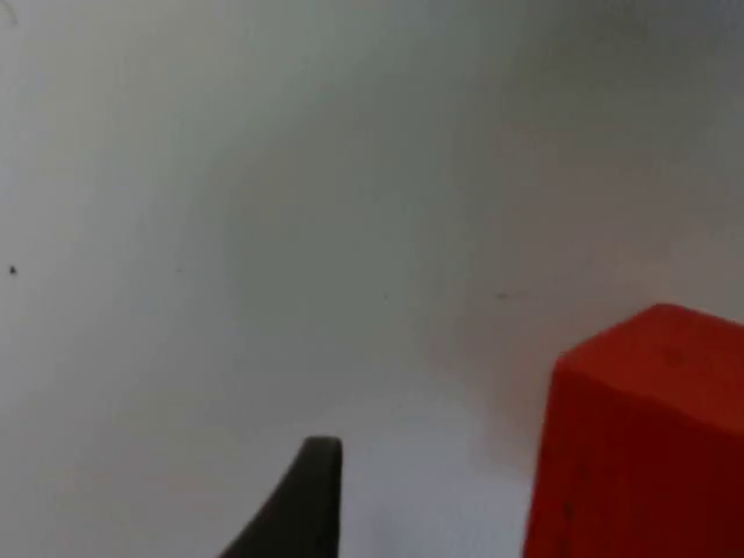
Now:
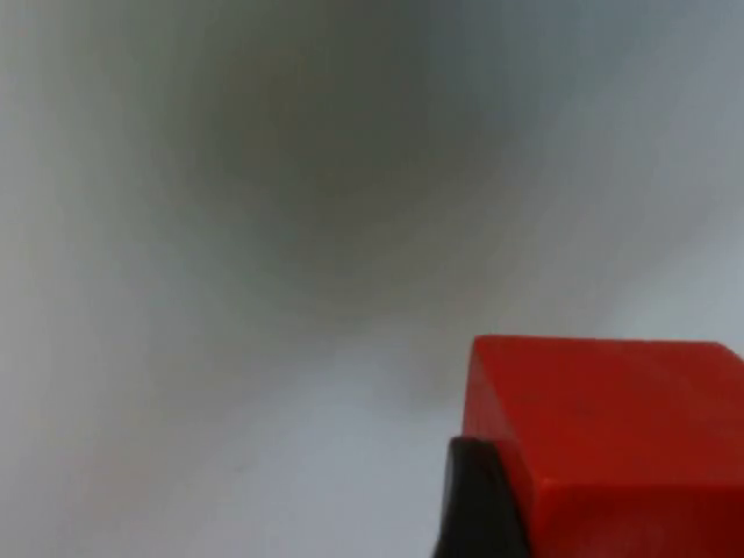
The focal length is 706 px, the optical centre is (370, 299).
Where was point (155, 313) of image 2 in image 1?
[429, 92]
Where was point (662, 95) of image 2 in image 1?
out of view
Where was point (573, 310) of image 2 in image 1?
out of view
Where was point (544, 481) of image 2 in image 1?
moved
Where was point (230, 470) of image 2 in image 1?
[450, 314]
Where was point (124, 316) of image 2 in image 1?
[393, 87]
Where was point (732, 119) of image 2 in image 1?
out of view
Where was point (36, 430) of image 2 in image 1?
[252, 204]
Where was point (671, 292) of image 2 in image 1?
out of view
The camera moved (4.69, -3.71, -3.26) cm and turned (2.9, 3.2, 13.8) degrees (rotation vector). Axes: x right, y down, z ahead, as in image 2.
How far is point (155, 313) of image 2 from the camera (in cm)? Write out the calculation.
Same point in image 1: (429, 92)
Lens distortion: small
With the camera's turn undone = (429, 92) rotated by (-2.9, -3.2, -13.8) degrees = (343, 127)
Shift in x = 343 - 155 = 188 px
Pixels from centre = 343 - 370 = -27 px
Depth = (focal length × move right - pixels from centre × move ahead) / shift = (706 × 4.69 - (-27) × (-3.26)) / 188 = (3311.14 - 88.02) / 188 = 3223.12 / 188 = 17.1 cm
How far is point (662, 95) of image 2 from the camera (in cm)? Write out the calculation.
Same point in image 1: out of view, so can't triangulate
Depth ≈ 17.8 cm
